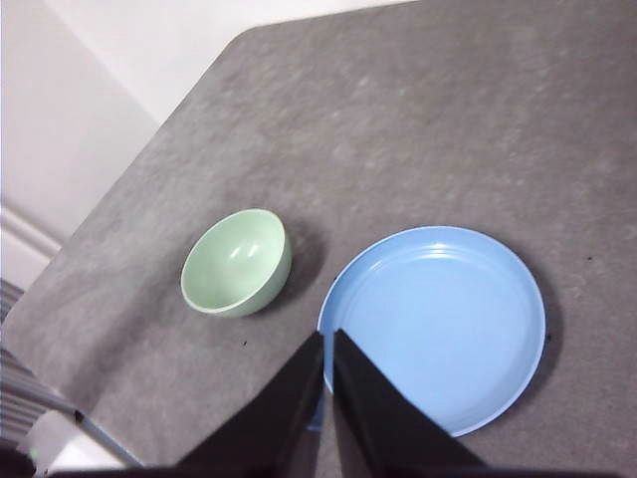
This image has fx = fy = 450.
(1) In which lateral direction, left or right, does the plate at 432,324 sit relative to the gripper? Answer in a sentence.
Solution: Aligning the TCP with the plate at 432,324 requires a shift to the right.
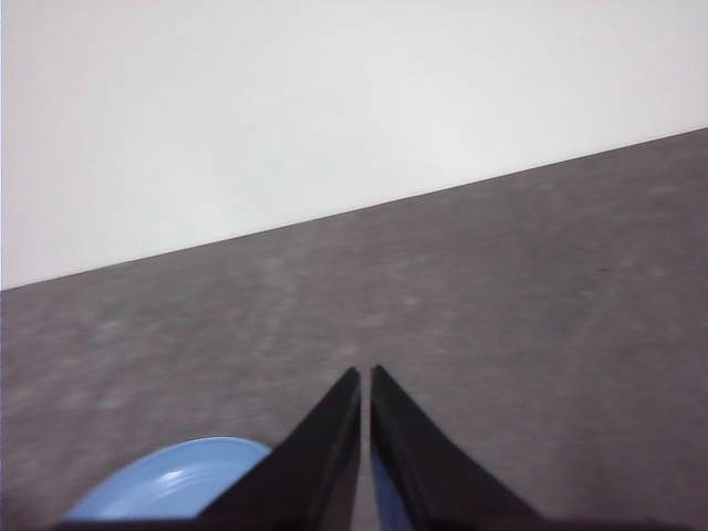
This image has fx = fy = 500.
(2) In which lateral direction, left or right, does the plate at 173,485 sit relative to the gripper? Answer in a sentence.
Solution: Aligning the TCP with the plate at 173,485 requires a shift to the left.
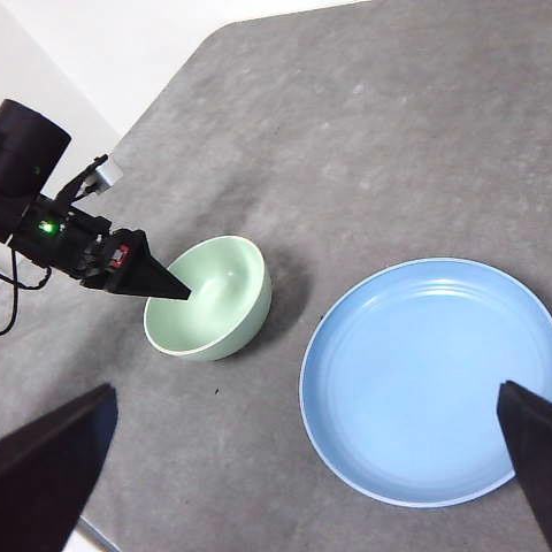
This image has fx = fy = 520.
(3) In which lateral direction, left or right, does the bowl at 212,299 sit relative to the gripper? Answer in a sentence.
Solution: Aligning the TCP with the bowl at 212,299 requires a shift to the left.
